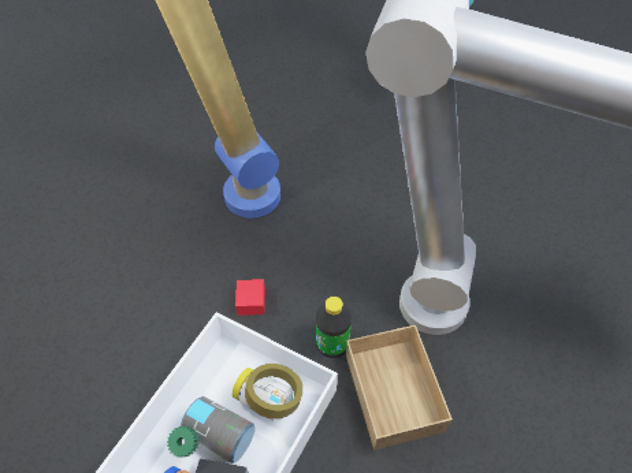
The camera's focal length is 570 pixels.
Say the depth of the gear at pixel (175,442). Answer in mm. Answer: 940
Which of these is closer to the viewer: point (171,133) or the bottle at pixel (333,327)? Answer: bottle at pixel (333,327)
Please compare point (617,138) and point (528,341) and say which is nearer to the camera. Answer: point (528,341)
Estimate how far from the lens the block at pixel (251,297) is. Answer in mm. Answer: 1155
